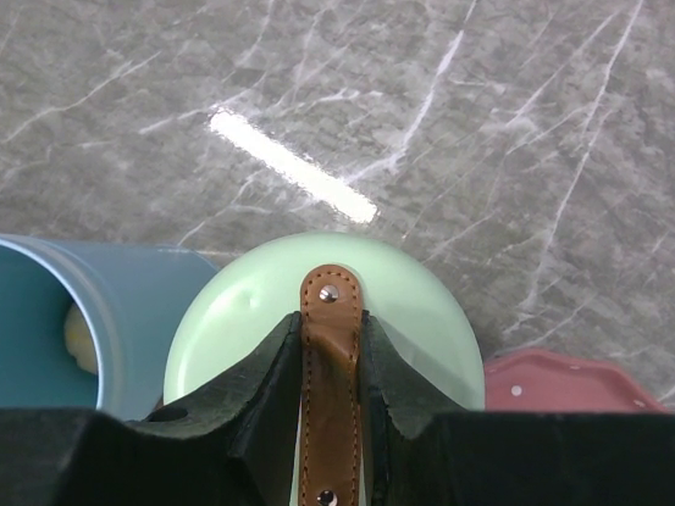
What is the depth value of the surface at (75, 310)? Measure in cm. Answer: Roughly 29.7 cm
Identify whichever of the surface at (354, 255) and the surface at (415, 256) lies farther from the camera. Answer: The surface at (415, 256)
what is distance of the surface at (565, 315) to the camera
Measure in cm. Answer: Roughly 30.6 cm
